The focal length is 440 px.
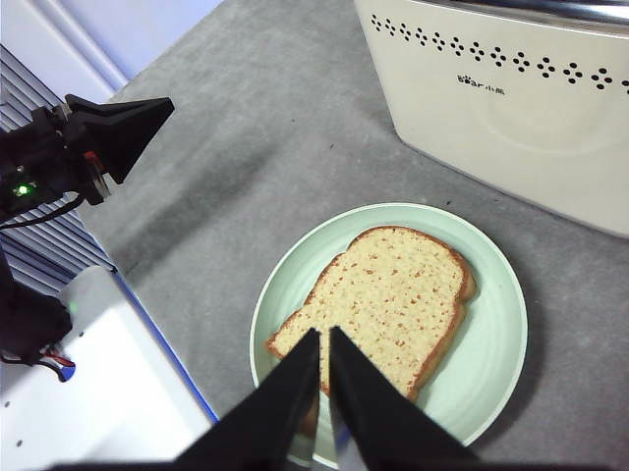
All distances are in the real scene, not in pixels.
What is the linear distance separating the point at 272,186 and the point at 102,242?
0.216m

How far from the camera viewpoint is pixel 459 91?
28.6cm

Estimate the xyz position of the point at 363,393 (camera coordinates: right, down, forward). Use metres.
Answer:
(0.008, 0.030, 0.084)

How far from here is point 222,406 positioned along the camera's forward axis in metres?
0.353

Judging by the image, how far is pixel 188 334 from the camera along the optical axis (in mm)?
402

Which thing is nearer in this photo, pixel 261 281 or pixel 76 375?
pixel 261 281

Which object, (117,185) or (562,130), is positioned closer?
(562,130)

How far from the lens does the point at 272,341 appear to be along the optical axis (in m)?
0.336

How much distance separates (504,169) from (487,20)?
0.397 feet

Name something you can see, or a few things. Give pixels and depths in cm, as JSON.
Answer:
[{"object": "toaster", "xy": [512, 93], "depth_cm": 25.4}, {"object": "plate", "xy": [486, 362], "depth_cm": 29.6}]

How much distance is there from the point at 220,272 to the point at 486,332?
0.802 ft

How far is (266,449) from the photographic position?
68 mm

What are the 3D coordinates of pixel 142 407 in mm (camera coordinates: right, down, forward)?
(-162, 157, 401)

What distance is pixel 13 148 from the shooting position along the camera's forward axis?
0.327 m

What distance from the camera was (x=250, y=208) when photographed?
45.8 cm

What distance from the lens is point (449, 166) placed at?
0.380 meters

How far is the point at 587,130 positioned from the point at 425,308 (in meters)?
0.147

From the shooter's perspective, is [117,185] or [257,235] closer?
[257,235]
